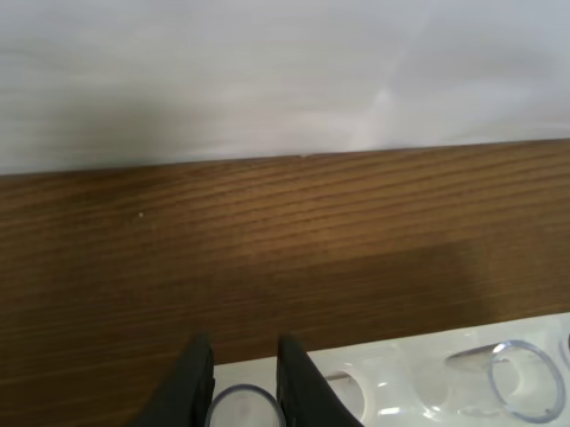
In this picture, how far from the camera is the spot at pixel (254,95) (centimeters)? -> That's 21.8 centimeters.
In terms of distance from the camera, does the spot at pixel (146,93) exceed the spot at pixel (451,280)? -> no
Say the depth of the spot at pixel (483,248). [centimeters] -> 26.9 centimeters or so.
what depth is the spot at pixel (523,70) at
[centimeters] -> I'd estimate 25.4 centimeters.
